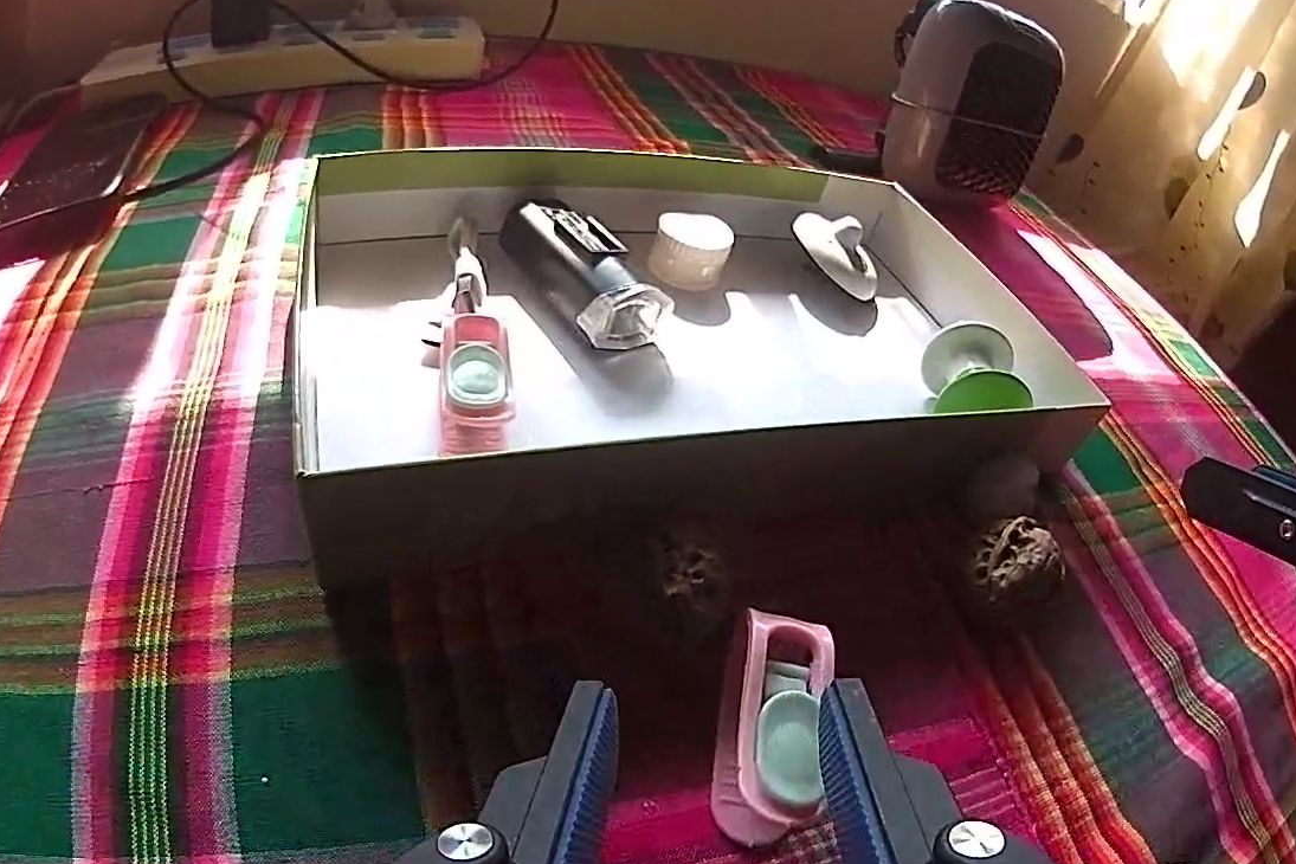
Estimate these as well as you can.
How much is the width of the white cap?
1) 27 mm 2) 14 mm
1
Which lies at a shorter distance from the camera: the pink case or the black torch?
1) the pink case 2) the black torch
1
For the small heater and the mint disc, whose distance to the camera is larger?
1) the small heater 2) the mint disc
1
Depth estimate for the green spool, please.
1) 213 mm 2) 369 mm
1
